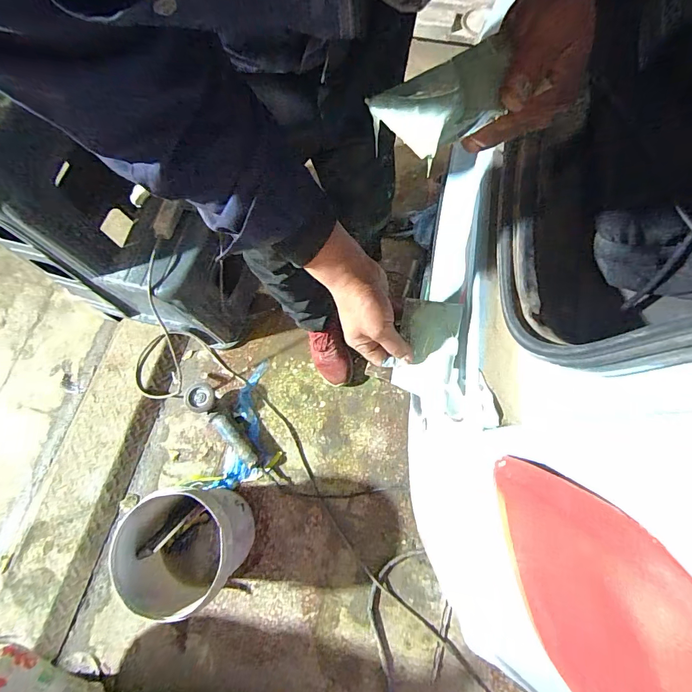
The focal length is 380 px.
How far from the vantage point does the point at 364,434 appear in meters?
1.10

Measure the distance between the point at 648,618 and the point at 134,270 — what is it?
3.491ft

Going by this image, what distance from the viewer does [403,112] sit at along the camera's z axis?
0.28 metres

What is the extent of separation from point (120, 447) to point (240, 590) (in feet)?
1.77

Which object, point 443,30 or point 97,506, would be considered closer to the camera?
point 97,506

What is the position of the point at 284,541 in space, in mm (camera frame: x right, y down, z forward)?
(-168, 536, 1045)

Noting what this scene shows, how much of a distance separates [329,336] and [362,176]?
0.50 metres

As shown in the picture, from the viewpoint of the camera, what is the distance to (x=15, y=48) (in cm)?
23.1

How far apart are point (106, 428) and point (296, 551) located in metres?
0.68

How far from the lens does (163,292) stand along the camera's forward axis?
946mm

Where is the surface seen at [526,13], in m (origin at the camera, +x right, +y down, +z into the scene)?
(0.135, -0.249, 0.286)

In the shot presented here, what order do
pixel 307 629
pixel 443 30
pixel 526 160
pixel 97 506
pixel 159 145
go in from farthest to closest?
1. pixel 443 30
2. pixel 97 506
3. pixel 307 629
4. pixel 526 160
5. pixel 159 145

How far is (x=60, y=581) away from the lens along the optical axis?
3.407 feet

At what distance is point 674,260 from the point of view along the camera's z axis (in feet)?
1.57

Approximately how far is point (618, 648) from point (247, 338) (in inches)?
44.60

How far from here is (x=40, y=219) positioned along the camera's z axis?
782 millimetres

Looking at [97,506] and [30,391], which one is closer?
[97,506]

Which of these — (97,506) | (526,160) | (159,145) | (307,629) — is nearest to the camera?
(159,145)

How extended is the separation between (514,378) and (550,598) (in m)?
0.25

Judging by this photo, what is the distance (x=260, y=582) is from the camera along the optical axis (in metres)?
1.02

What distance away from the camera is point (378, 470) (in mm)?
1072

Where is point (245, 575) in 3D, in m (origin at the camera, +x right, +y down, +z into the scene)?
(-0.270, 0.617, 1.025)

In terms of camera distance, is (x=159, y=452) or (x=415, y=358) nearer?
(x=415, y=358)
